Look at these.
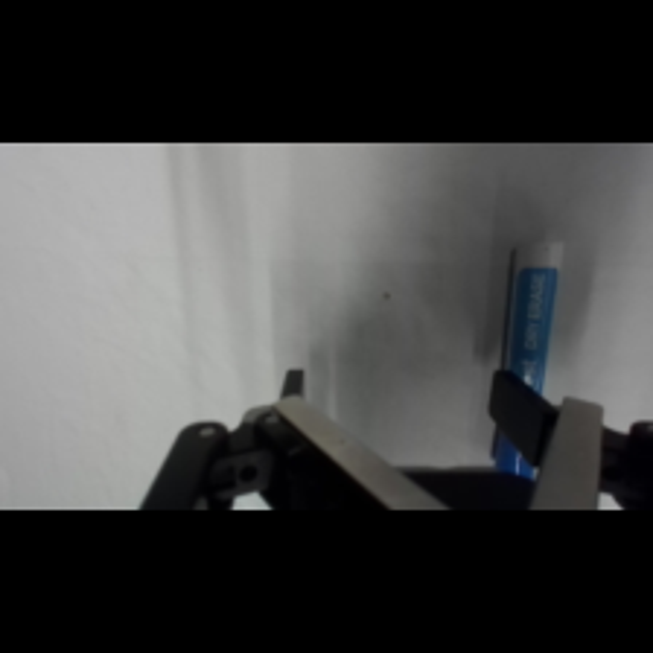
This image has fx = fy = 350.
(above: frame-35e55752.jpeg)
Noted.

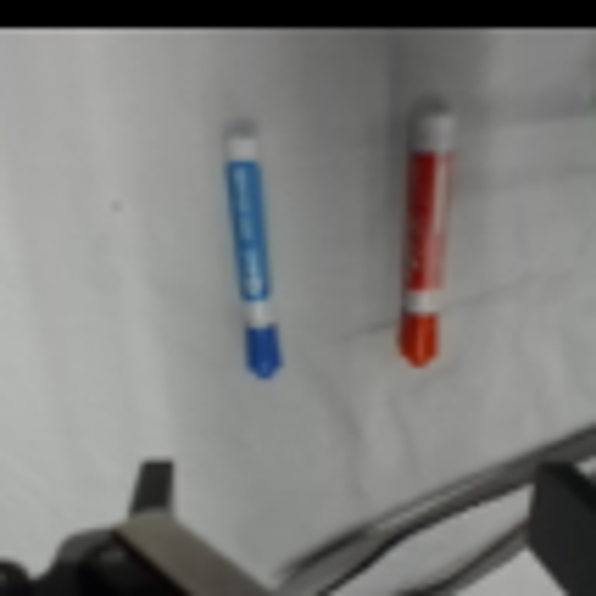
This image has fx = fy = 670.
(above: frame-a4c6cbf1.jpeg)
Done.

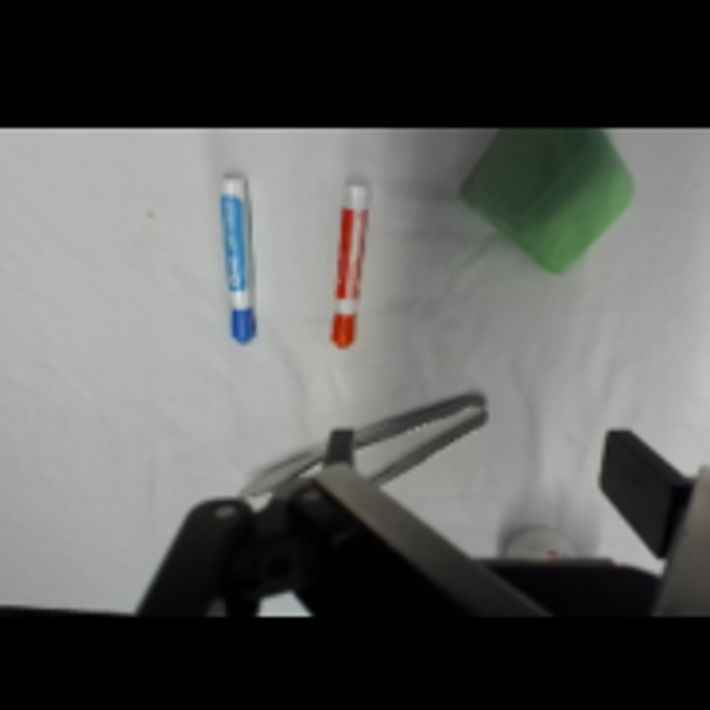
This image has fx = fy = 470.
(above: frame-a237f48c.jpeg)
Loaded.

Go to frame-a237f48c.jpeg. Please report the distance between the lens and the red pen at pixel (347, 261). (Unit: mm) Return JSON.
{"result_mm": 356}
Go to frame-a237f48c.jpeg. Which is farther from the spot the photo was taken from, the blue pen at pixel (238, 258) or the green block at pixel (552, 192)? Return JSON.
{"result": "blue pen"}
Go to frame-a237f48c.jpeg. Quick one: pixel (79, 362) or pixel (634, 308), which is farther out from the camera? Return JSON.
{"result": "pixel (79, 362)"}
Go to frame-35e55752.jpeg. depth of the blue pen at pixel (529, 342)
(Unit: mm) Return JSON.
{"result_mm": 162}
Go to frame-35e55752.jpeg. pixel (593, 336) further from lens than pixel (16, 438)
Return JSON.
{"result": false}
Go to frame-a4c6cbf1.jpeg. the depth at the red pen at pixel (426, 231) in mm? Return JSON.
{"result_mm": 343}
